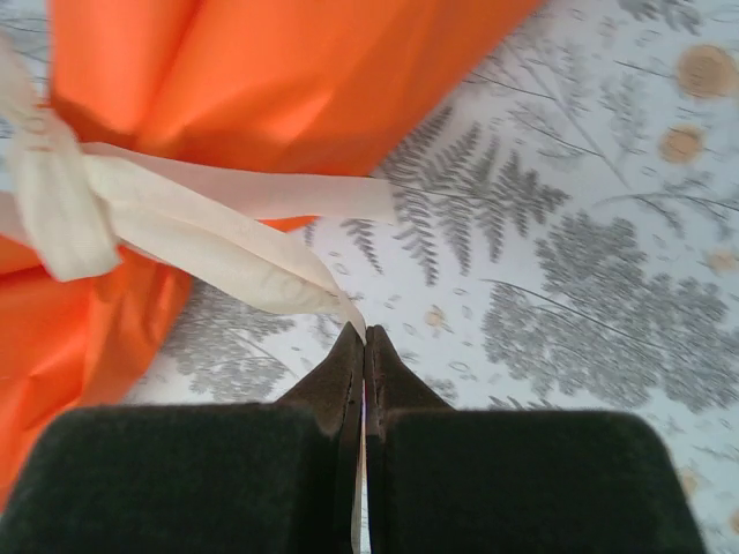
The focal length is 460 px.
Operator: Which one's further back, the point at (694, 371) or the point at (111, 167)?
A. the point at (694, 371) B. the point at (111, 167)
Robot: A.
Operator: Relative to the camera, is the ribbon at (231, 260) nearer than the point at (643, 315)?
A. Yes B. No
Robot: A.
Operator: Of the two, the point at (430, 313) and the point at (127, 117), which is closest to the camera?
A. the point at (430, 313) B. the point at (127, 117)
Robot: B.
